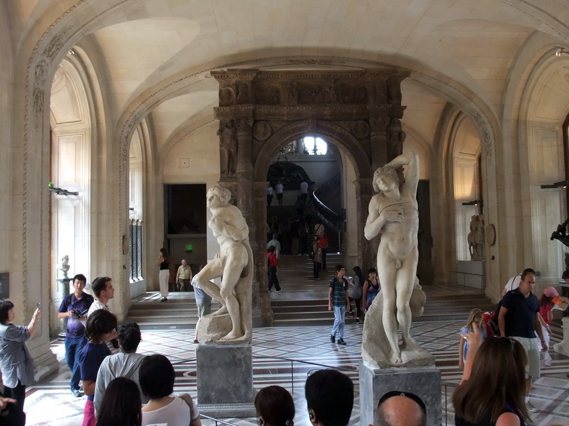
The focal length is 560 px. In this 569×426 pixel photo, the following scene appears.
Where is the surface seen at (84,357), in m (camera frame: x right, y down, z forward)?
(-1.29, 0.93, 3.65)

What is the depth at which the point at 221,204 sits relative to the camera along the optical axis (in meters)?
6.08

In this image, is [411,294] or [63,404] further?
[63,404]

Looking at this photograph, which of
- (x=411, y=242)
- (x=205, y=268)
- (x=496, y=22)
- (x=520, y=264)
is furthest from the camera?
(x=520, y=264)

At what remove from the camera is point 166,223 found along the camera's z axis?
1899 cm

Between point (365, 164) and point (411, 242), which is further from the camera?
point (365, 164)

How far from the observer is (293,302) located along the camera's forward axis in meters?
13.0

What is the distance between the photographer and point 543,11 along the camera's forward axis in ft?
28.7

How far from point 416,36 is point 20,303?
8582mm

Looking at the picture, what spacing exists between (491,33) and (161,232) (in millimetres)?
11027

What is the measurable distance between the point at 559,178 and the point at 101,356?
38.1ft

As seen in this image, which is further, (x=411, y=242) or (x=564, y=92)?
(x=564, y=92)

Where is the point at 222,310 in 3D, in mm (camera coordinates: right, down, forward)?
(-699, 1100, 6298)

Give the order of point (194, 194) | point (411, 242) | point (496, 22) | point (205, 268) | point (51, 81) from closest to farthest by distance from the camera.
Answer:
1. point (411, 242)
2. point (205, 268)
3. point (51, 81)
4. point (496, 22)
5. point (194, 194)

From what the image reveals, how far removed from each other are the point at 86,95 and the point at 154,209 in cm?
606

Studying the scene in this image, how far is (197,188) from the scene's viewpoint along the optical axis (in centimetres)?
2256

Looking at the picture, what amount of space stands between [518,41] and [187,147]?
10.0m

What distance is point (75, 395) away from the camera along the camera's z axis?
649cm

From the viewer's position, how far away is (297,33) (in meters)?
11.2

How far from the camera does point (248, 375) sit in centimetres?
593

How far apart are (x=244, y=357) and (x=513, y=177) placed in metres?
8.87

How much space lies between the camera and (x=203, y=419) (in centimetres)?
557

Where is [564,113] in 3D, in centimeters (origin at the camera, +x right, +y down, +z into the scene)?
(633, -225, 1241)
